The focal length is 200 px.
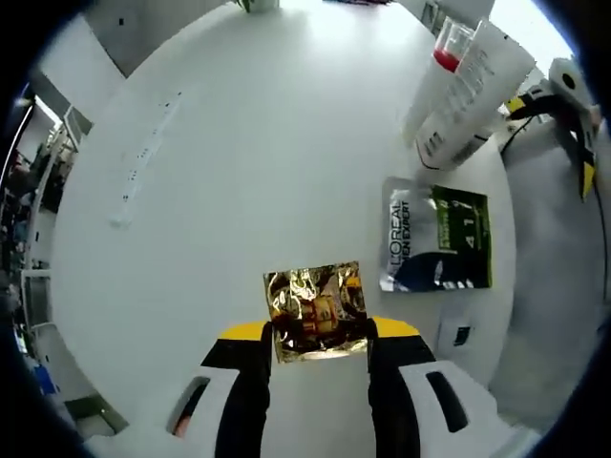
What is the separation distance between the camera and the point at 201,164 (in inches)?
8.77

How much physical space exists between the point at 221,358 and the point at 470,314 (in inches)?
9.67

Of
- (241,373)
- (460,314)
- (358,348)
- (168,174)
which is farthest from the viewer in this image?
(168,174)

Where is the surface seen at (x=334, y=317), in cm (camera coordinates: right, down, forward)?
(1.5, 5.3, 11.3)

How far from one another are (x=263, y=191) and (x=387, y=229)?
13.3 centimetres

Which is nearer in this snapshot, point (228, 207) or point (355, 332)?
point (355, 332)

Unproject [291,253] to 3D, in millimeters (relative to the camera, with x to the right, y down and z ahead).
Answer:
(-18, 23, 191)

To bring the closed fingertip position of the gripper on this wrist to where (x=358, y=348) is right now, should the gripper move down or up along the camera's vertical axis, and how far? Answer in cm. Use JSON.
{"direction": "down", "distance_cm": 2.1}

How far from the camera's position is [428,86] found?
13.4cm

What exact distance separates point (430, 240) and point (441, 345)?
0.12 meters

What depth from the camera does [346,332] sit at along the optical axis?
0.360ft

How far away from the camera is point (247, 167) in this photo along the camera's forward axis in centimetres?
21.7

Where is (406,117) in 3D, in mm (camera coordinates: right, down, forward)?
(119, -137, 203)

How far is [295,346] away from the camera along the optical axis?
0.366 ft

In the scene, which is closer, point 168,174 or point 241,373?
point 241,373

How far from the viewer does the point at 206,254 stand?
7.70 inches

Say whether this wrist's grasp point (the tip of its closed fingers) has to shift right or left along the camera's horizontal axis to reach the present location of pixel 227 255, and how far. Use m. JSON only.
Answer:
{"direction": "left", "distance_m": 0.082}

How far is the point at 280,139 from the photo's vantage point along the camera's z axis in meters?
0.22

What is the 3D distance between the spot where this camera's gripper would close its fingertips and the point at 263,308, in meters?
0.07

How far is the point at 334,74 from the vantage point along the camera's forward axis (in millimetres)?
252

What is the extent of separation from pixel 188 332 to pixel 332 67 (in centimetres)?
43.3

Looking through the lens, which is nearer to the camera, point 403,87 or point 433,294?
point 433,294

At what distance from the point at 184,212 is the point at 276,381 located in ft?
0.70

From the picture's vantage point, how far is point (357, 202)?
0.655 feet

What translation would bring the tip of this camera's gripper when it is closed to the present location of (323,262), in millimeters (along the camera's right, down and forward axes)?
(15, -19, 63)

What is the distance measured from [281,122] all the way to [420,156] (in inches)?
6.69

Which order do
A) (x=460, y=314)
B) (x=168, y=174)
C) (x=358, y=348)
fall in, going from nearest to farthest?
(x=358, y=348), (x=460, y=314), (x=168, y=174)
